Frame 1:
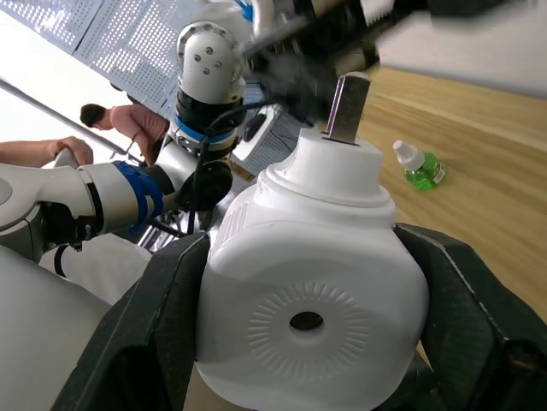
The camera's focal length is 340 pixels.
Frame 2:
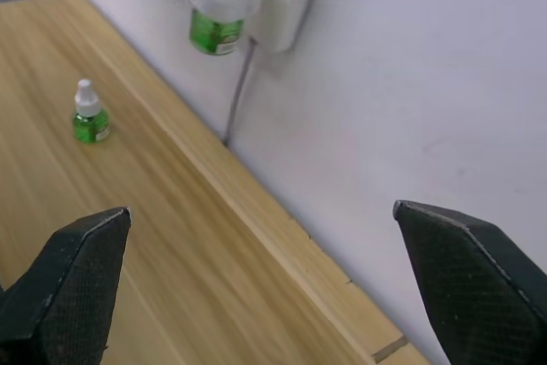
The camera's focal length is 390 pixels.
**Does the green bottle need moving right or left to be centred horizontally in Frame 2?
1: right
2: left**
1: right

